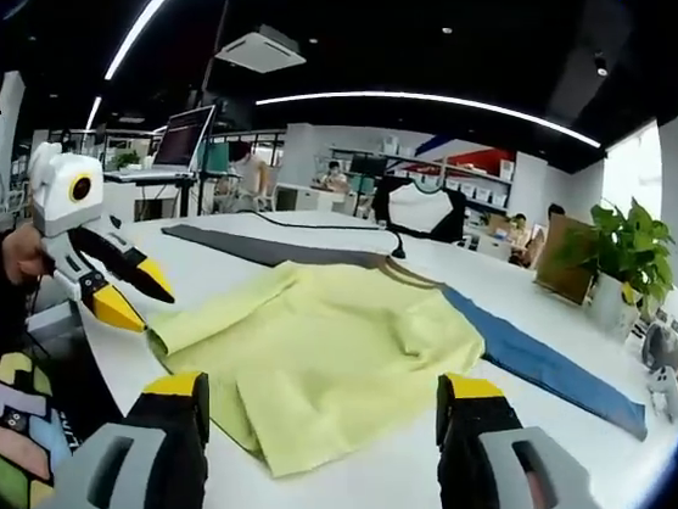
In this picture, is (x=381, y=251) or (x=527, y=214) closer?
(x=381, y=251)

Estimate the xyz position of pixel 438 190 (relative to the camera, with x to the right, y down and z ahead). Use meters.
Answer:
(0.504, -0.322, 1.199)

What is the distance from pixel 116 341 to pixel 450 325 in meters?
0.359

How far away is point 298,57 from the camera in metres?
2.544

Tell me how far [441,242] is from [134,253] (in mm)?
1070

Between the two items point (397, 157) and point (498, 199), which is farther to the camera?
point (397, 157)

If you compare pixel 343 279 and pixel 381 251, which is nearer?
pixel 343 279

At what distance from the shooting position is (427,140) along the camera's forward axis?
16.367ft

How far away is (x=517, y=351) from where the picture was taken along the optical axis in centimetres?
25.1

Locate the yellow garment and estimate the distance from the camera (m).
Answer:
(326, 353), 0.208 m

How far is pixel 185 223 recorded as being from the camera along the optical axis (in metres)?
0.568

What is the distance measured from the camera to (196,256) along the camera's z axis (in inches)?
14.67

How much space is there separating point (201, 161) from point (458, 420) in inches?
88.10

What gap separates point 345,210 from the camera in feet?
14.201

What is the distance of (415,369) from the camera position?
192 millimetres

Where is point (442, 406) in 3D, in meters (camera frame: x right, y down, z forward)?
(0.044, 0.062, 0.086)

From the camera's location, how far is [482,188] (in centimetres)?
434.8

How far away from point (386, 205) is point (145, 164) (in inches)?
96.58
